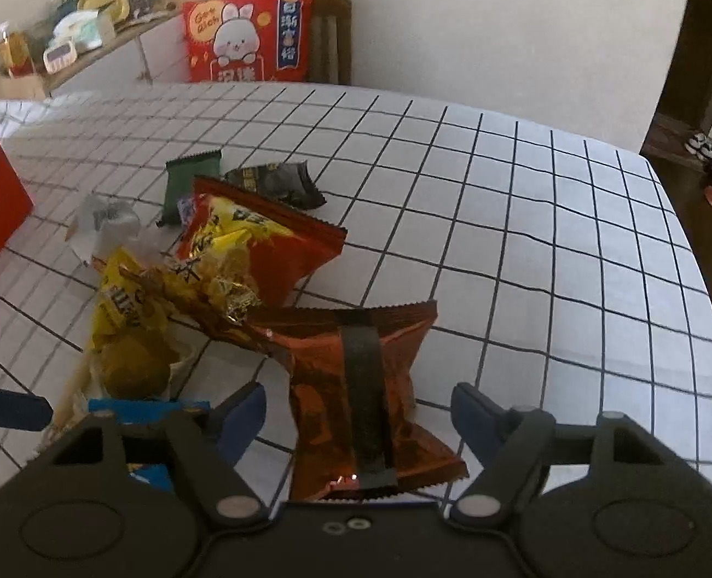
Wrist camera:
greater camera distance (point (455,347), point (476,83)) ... point (476,83)
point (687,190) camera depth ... 149.6 centimetres
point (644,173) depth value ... 32.4 centimetres
